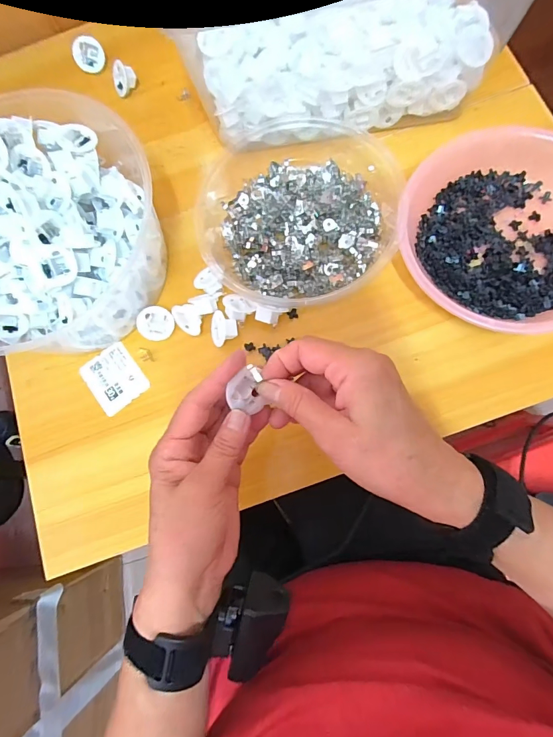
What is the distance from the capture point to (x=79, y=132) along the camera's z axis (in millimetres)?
341

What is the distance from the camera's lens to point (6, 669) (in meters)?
0.50

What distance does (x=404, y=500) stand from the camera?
20.8 centimetres

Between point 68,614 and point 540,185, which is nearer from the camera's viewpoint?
point 540,185

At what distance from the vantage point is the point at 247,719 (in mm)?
260

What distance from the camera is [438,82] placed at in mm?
354

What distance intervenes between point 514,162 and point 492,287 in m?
0.13

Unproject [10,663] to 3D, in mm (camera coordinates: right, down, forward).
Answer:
(-349, 388, 510)

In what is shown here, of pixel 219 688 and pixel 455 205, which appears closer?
pixel 219 688

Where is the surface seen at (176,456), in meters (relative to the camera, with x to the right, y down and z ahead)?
(-0.063, 0.056, 0.244)

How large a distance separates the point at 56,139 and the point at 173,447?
0.968ft

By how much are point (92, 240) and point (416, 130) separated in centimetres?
34.0

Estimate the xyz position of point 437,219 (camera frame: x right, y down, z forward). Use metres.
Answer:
(0.153, -0.142, 0.369)

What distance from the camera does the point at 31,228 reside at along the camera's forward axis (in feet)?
1.04

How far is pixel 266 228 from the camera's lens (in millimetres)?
373

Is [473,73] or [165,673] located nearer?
[165,673]

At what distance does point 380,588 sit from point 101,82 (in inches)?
24.40

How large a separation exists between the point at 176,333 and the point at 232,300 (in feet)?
0.21

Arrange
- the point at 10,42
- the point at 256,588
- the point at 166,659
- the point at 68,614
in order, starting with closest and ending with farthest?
the point at 166,659
the point at 256,588
the point at 10,42
the point at 68,614

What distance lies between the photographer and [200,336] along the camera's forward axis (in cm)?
36.8

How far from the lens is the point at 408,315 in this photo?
1.179ft

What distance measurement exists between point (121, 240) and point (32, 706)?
2.081 feet

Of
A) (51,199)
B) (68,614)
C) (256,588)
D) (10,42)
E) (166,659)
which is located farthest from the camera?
(68,614)
